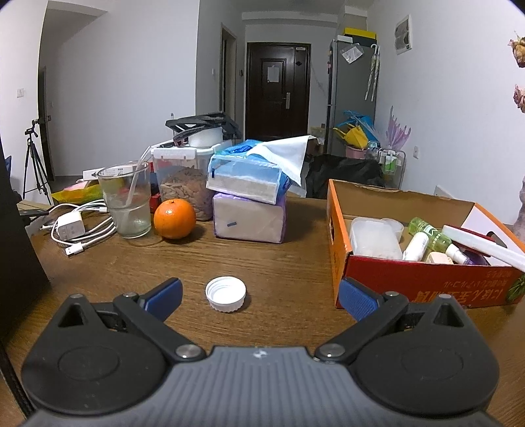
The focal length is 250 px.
width of the white bottle cap at 225,293?
A. 2.4 inches
B. 1.6 inches
Answer: B
Give the depth of the white bottle cap at 225,293 relative to the camera.
A. 19.1 inches
B. 9.3 inches
Answer: B
